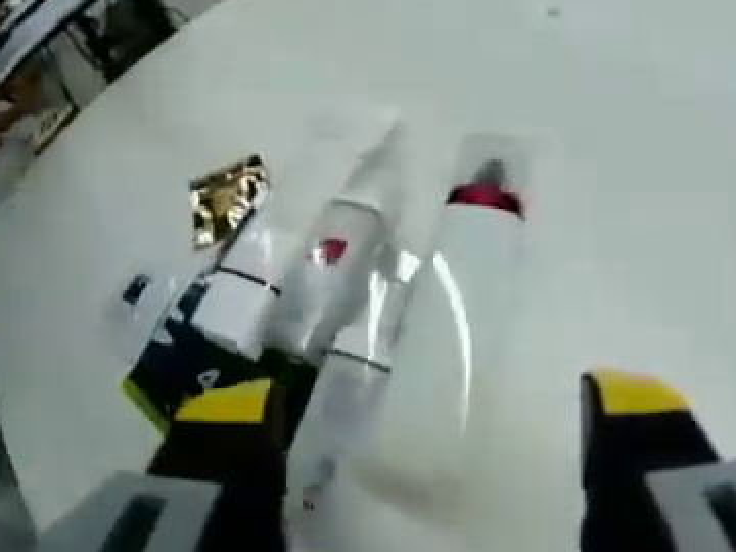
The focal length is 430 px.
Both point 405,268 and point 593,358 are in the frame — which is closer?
point 593,358

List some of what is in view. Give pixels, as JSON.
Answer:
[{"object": "red band", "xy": [487, 199]}]

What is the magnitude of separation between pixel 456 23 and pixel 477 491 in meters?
0.358

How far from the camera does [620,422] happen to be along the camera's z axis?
0.269ft

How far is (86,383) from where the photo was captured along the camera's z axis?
24.4 centimetres

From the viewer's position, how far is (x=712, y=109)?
0.683ft

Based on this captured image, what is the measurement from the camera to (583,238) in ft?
0.657

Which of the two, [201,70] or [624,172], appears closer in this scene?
[624,172]

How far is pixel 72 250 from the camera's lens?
31.8 cm

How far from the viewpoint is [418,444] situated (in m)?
0.175

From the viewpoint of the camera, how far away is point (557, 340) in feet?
0.596

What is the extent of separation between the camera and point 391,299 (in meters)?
0.192

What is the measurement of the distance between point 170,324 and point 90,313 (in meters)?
0.092

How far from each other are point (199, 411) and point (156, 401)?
0.506ft

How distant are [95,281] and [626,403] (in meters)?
0.342

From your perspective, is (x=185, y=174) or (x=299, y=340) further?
(x=185, y=174)

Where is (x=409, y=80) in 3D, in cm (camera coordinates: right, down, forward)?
(3.0, -14.7, 29.9)

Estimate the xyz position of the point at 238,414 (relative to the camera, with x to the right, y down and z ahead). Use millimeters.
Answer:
(-31, 34, 96)
